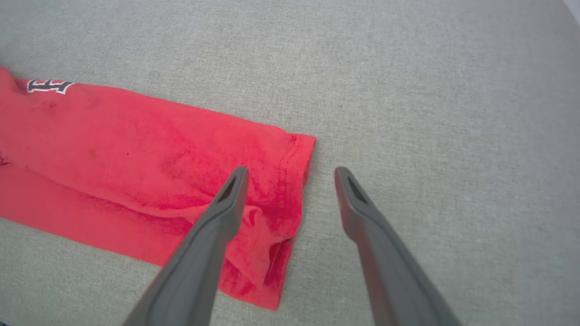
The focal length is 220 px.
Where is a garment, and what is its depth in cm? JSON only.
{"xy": [121, 157], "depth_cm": 17.3}
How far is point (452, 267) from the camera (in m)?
0.147
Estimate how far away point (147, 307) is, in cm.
5.2
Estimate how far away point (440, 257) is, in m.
0.149
